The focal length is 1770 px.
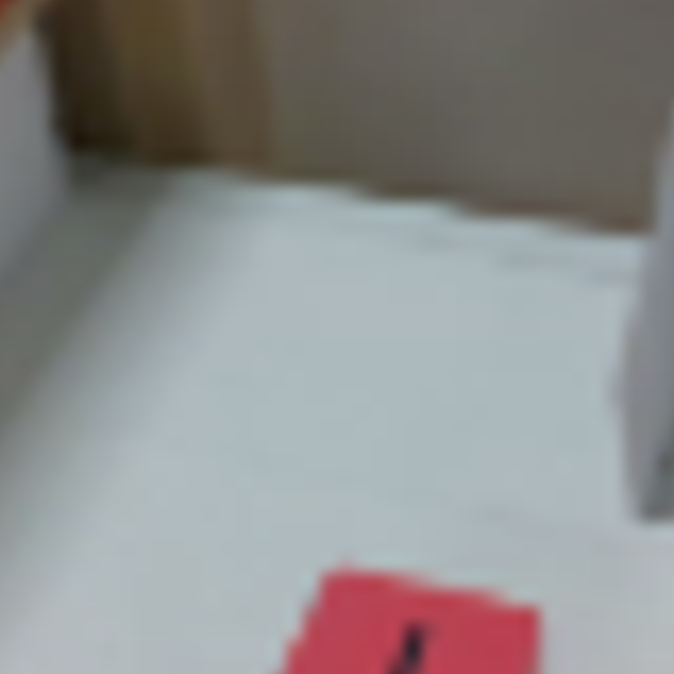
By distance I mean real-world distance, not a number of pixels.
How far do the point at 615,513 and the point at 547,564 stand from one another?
17 mm

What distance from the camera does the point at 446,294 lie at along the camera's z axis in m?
0.372

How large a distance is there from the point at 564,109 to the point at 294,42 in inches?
2.63

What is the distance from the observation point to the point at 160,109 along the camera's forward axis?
41.9cm

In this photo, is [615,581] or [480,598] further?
[615,581]

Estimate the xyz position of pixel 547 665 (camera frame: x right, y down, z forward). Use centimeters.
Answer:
(3.5, 5.5, 29.8)

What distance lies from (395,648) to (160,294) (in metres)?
0.141

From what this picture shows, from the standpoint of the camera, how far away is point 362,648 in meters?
0.257

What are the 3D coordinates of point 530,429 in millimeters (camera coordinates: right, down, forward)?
(37, 18, 340)

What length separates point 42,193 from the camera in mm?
399

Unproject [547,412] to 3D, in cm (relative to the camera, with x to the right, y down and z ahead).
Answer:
(4.1, 1.5, 34.3)

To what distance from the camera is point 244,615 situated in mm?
310

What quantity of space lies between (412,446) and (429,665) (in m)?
0.089

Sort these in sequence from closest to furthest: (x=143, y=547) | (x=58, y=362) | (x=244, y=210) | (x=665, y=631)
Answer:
(x=665, y=631) < (x=143, y=547) < (x=58, y=362) < (x=244, y=210)

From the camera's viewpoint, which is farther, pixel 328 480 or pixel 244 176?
pixel 244 176

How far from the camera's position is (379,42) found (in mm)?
398

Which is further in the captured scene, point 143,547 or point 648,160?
point 648,160

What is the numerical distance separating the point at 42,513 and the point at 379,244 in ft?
0.329

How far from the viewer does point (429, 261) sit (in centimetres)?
38.1

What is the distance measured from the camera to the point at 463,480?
0.332 meters

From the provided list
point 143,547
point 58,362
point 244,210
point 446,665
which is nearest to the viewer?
point 446,665

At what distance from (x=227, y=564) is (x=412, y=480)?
1.54 inches

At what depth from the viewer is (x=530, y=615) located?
26.0 cm
